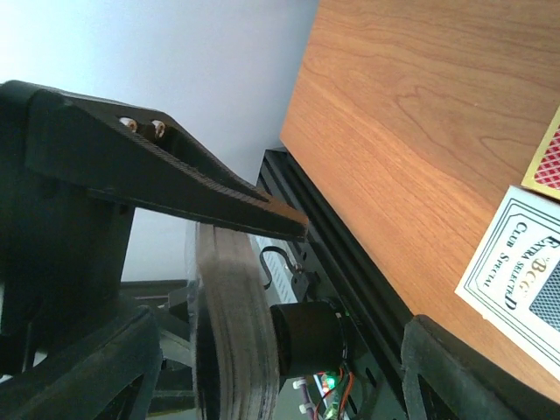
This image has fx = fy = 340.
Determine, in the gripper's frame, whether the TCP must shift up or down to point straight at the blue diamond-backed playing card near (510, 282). Down
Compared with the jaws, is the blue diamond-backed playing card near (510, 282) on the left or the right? Right
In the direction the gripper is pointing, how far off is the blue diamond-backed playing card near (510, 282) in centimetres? 6.1 cm
